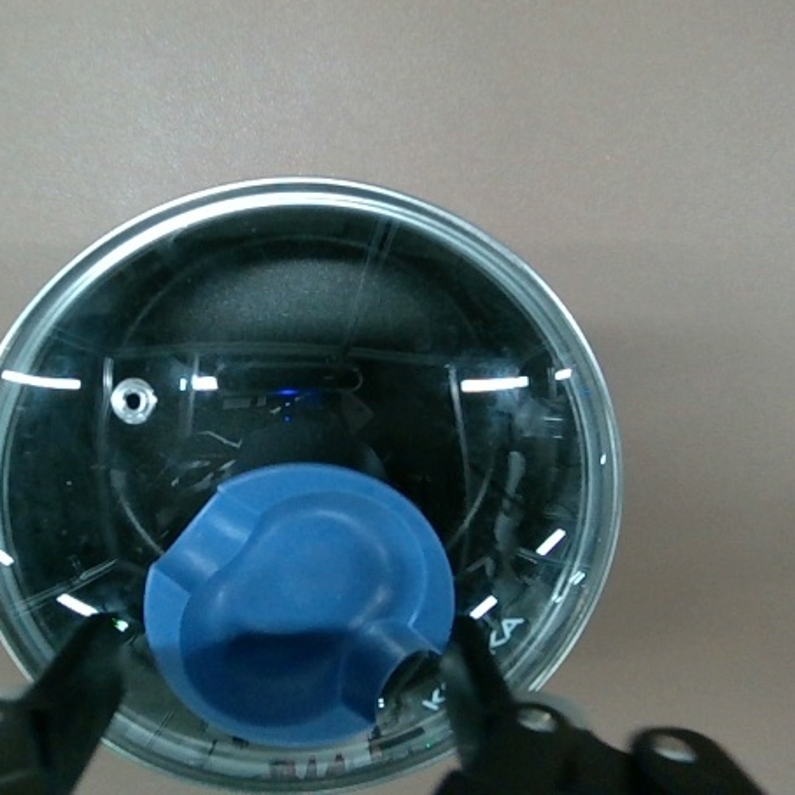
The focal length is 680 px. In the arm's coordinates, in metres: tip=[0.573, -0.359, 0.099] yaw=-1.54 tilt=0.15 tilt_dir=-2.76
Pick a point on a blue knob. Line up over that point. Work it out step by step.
Blue knob: at (295, 605)
Going straight down, the gripper lands at: (283, 638)
Offset right in the picture ≈ 0.003 m
Offset up in the picture ≈ 0.024 m
Picture right, in the arm's axes = (cos(yaw), sin(yaw)) = (cos(-1.54), sin(-1.54)) = (0.031, -1.000)
Picture up, in the arm's axes = (-sin(yaw), cos(yaw)) = (1.000, 0.031)
Move = offset right × picture right + offset up × picture up = 0.003 × (0.031, -1.000) + 0.024 × (1.000, 0.031) = (0.024, -0.002) m
Goal = tip + move = (0.573, -0.359) + (0.024, -0.002) = (0.597, -0.361) m
Length of the move = √(0.024² + (-0.002)²) = 0.024 m
Lined up already (within 0.02 m)? 0.024 ≥ 0.02, so no
